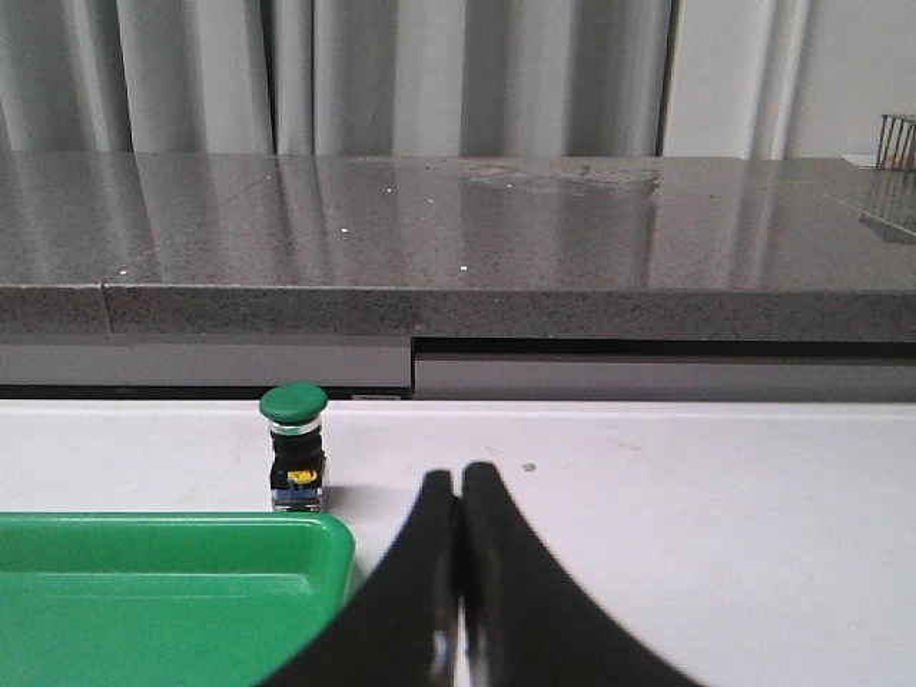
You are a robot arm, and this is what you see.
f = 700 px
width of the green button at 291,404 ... 3.7 cm
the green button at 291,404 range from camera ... 39.9 cm
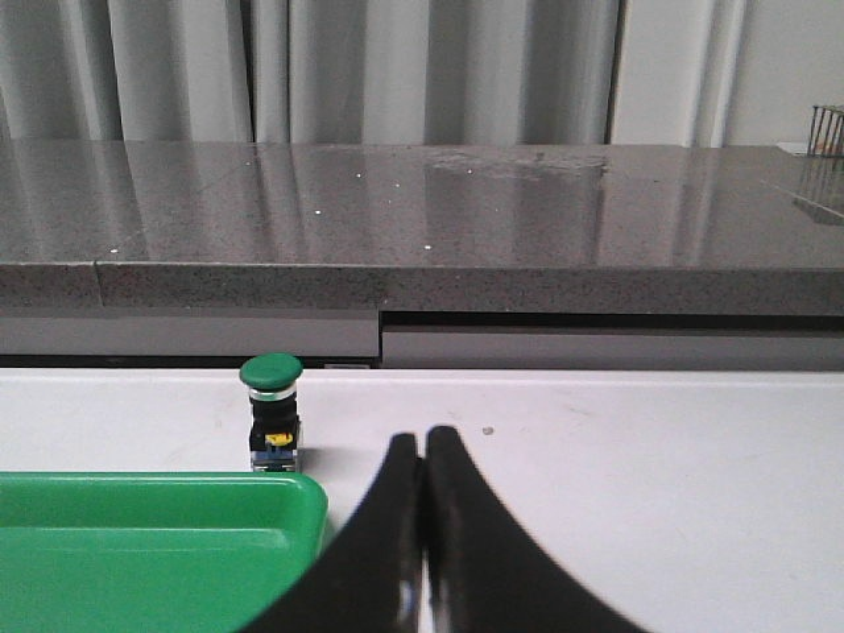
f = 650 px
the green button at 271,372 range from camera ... 40.0 cm
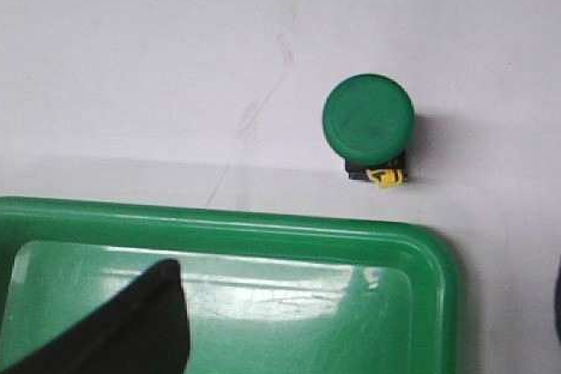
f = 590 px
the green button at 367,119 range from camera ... 23.9 cm
